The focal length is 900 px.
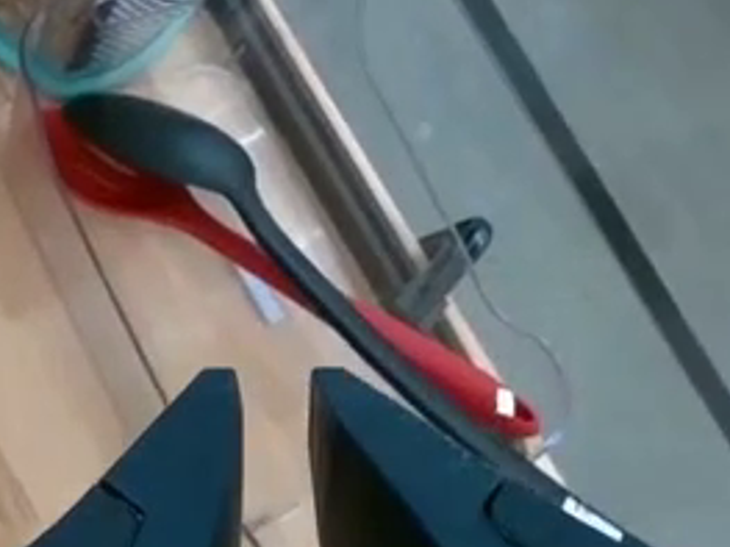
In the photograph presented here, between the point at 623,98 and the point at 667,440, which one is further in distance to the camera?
the point at 623,98

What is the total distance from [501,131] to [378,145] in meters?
1.326

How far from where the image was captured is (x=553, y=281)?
176.9 centimetres

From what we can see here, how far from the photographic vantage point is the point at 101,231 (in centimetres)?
43.4

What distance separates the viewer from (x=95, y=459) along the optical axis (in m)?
0.406

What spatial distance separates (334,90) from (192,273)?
135 millimetres

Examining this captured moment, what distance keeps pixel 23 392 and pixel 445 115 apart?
142.1cm

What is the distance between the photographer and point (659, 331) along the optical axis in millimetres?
1875

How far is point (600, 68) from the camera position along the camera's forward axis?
6.552ft

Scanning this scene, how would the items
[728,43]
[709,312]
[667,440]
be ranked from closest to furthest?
[667,440] < [709,312] < [728,43]

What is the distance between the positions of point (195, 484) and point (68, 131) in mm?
360

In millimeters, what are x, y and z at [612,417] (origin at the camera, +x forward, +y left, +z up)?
(1753, -438, -262)

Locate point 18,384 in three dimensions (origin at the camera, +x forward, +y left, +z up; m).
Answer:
(0.395, 0.158, -0.051)

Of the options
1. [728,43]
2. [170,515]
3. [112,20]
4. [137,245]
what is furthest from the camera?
[728,43]

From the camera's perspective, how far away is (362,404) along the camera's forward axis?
9.7 cm

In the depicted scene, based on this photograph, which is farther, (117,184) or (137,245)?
(137,245)

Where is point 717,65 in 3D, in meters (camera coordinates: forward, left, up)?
(2.190, -0.778, 0.470)

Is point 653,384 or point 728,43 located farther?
point 728,43

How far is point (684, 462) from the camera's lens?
71.44 inches

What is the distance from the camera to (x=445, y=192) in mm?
1691

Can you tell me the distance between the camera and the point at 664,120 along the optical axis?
2.051m

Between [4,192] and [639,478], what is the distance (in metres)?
1.544

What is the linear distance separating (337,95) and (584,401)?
52.16 inches
